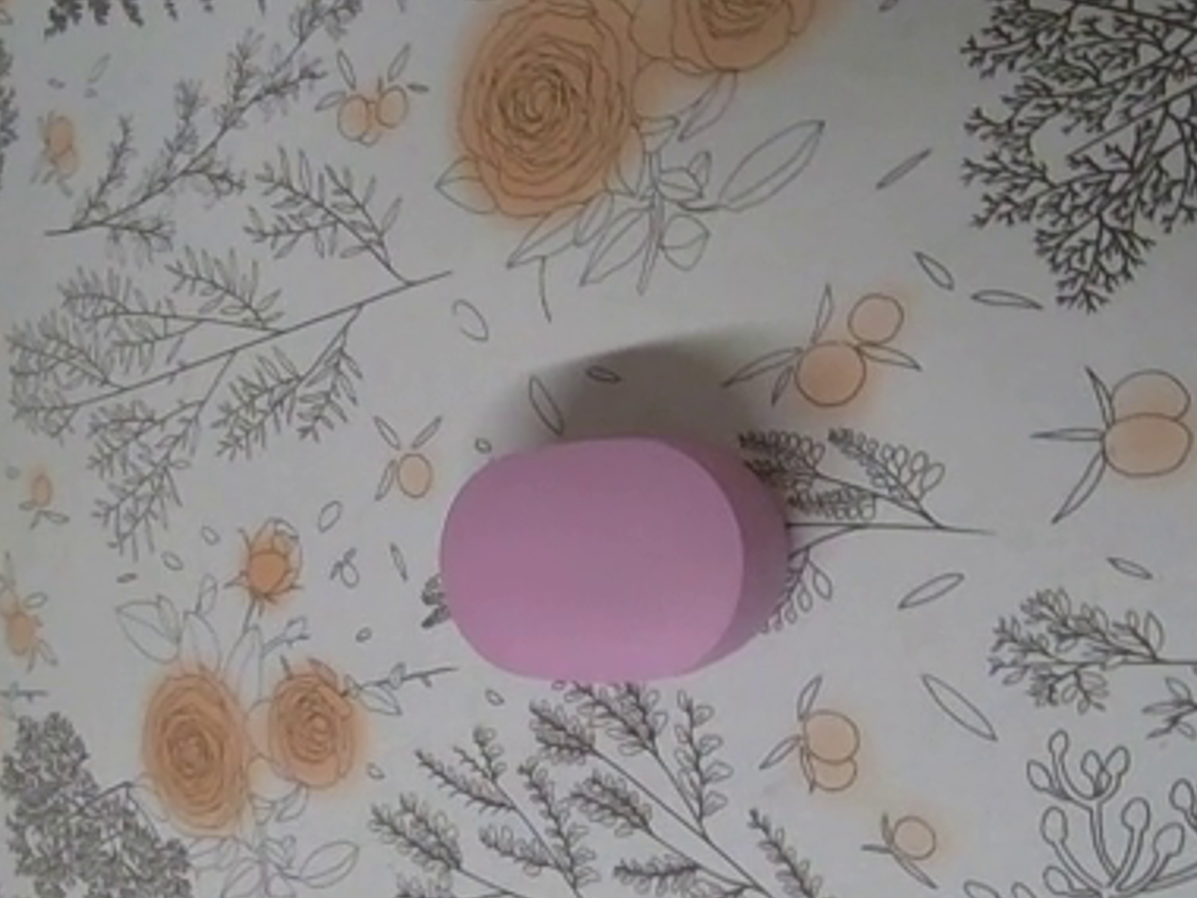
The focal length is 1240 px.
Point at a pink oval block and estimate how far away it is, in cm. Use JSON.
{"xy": [609, 556], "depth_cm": 20.1}
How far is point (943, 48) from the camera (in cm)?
18.8
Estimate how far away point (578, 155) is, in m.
0.23
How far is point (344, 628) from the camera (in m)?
0.27
